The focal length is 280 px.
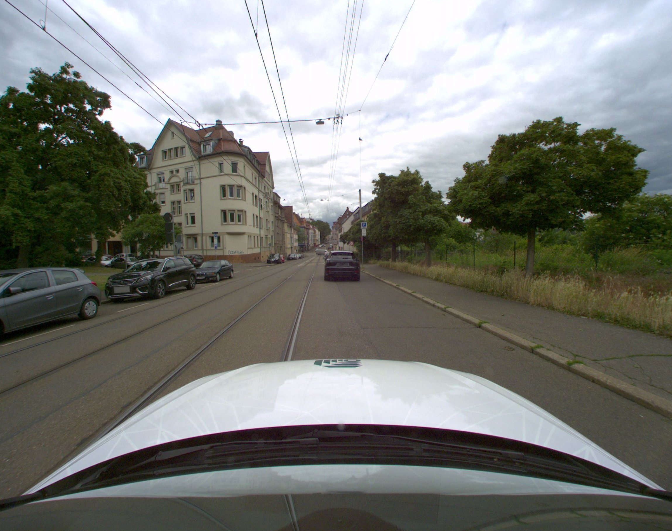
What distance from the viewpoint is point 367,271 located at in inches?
853

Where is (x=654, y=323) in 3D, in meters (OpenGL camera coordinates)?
(5.38, -0.96, -4.93)

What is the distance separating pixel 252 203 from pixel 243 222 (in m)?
6.40

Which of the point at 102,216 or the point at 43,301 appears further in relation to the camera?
the point at 102,216

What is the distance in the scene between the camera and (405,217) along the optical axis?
15139 millimetres

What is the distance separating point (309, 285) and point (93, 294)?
7.77 m

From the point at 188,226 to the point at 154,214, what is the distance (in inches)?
705

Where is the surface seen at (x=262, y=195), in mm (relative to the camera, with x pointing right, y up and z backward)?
(-13156, 12340, -50316)

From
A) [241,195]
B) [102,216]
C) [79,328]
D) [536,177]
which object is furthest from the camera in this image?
[241,195]

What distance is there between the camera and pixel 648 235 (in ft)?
50.2

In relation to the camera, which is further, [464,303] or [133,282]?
[133,282]

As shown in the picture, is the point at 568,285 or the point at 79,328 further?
the point at 568,285

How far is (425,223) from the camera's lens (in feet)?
48.5

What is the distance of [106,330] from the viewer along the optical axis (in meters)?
5.85

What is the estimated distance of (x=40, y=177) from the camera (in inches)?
487

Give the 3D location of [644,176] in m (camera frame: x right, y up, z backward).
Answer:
(7.66, 2.18, -7.05)

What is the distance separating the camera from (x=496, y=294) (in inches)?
356

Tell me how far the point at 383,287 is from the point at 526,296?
19.0ft

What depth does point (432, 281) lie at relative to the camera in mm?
13235

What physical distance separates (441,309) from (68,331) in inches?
342

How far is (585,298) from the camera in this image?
20.8 feet

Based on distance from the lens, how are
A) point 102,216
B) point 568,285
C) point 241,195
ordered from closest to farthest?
point 568,285 < point 102,216 < point 241,195

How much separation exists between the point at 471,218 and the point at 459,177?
2078 mm
